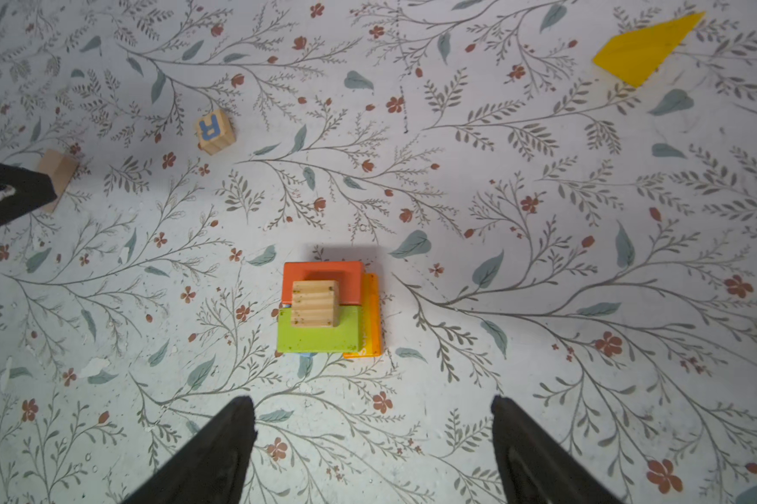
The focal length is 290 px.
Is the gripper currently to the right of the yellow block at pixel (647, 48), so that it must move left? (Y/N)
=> N
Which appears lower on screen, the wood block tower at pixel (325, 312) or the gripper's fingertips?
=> the gripper's fingertips
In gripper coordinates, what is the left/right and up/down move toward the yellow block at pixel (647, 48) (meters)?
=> right 0.203 meters and up 0.117 meters
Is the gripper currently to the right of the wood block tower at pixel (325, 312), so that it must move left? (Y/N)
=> Y
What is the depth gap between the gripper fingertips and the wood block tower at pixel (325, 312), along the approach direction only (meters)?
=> 0.093 meters
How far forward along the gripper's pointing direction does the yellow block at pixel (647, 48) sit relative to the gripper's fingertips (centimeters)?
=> 18.5 centimeters
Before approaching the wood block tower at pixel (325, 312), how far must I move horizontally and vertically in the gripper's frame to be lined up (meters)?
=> left 0.030 meters and down 0.034 meters
